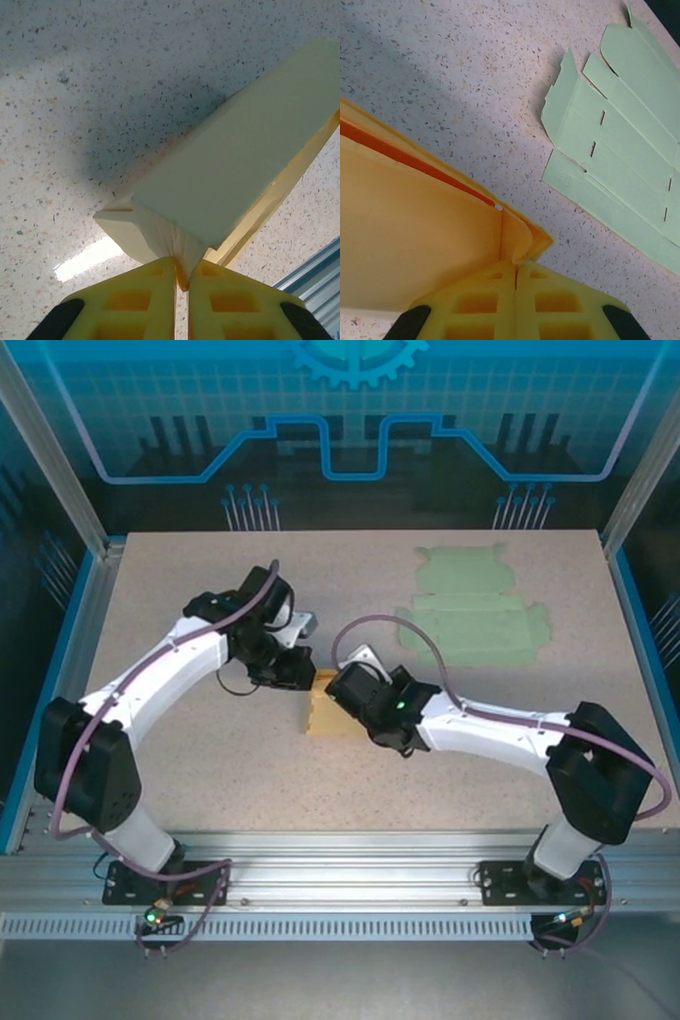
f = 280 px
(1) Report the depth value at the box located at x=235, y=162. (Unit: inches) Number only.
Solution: 3.7
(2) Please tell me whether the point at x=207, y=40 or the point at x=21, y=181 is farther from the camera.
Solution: point at x=207, y=40
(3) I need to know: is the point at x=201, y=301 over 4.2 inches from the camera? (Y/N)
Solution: N
